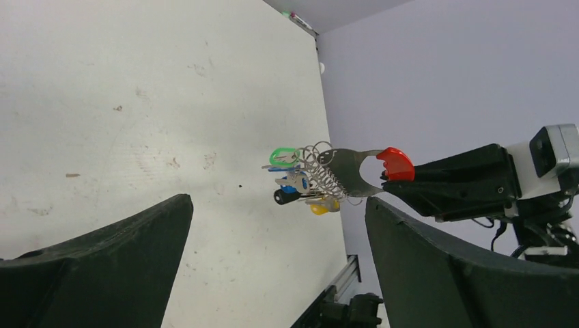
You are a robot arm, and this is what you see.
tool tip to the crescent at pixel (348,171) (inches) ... 6.6
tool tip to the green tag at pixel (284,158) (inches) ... 7.0
